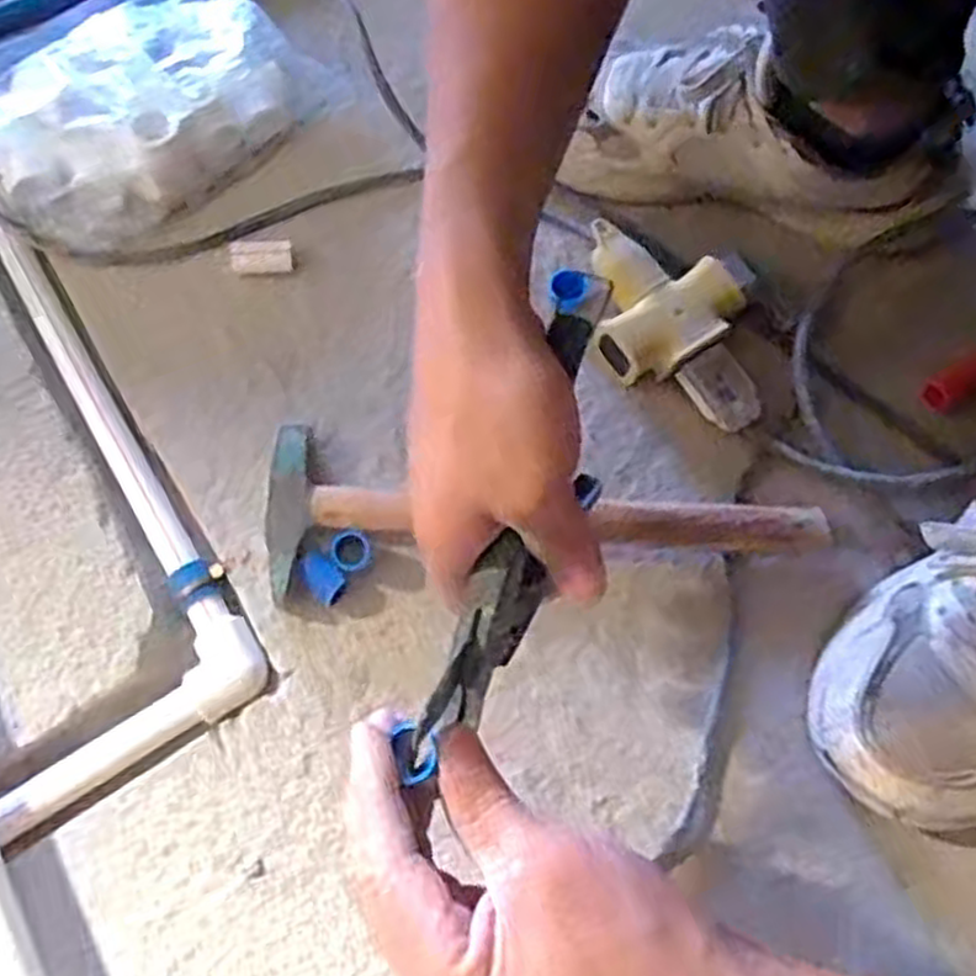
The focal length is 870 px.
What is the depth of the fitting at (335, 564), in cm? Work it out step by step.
Edge pixels: (366, 534), (308, 594)
True span ≈ 4.6 cm
Span in pixels = √((366 − 308)² + (594 − 534)²) = 83 px
Depth = focal length × true span / span in pixels = 870 × 4.6 / 83 = 48.2 cm
